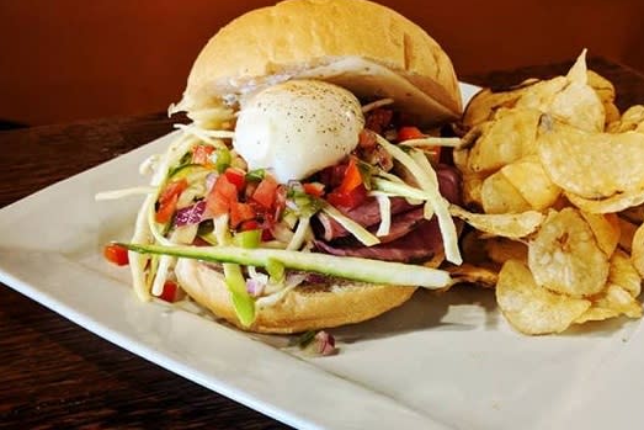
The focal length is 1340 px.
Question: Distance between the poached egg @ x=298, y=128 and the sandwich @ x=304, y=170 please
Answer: Roughly 0.017 m.

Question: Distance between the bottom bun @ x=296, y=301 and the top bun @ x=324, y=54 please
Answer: Roughly 0.107 m.

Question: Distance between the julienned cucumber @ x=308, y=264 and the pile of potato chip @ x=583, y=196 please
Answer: Roughly 0.113 m.

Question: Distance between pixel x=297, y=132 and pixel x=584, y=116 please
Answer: Roughly 0.128 m.

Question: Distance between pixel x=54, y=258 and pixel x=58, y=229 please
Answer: Roughly 0.026 m.

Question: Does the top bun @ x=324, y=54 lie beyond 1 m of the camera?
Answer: No

